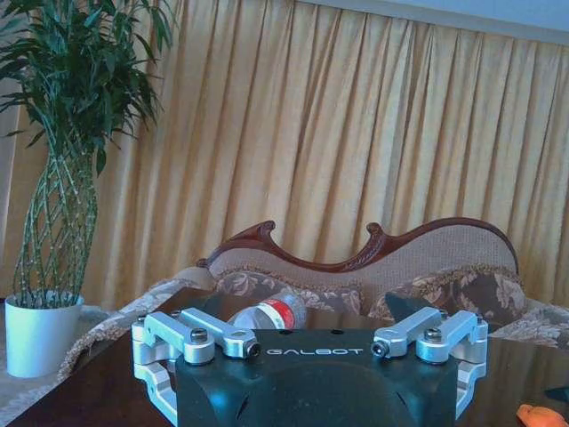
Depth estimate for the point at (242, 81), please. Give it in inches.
About 92.5 in.
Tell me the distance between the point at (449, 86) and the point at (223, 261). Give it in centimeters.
Somewhere around 191.1 cm.
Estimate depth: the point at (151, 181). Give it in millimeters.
It's 2343 mm away.
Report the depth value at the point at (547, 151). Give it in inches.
Roughly 95.4 in from the viewpoint.
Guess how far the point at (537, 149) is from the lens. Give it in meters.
It's 2.404 m away.
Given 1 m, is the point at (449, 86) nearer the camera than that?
no
